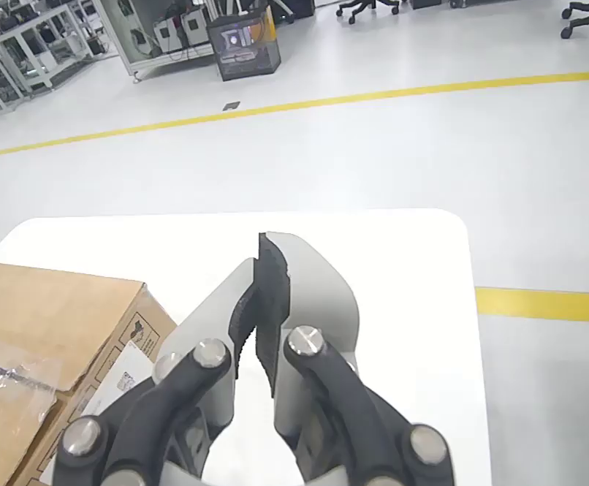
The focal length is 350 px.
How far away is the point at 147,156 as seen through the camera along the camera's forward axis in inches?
81.26

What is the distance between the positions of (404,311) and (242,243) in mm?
264

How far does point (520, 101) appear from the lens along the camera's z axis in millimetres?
1700

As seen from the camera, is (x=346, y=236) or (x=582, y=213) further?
(x=582, y=213)

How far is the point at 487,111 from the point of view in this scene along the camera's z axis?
1701 mm

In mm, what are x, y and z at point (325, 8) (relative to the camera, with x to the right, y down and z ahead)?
(275, -2258, 3454)

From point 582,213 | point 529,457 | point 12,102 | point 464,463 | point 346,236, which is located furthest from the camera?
point 12,102

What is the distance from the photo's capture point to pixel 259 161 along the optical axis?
1775 millimetres

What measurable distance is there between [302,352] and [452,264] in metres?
0.42

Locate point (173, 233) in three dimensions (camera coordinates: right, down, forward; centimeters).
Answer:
(-21.7, -1.5, 59.5)

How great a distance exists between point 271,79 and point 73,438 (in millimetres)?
2679

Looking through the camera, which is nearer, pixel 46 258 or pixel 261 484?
pixel 261 484

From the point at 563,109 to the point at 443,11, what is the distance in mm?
1647

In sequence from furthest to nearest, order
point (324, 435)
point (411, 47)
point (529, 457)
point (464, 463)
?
point (411, 47) → point (529, 457) → point (464, 463) → point (324, 435)

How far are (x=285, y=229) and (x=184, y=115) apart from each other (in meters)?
2.12

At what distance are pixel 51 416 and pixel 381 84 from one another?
2.22 metres

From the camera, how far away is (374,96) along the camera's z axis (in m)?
2.00

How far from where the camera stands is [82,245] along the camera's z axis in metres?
0.60

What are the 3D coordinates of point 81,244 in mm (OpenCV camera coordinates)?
(-396, 3, 605)

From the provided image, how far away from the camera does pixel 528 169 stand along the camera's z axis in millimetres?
1366

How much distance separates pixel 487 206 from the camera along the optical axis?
1274 mm

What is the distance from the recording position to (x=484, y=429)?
32.5cm
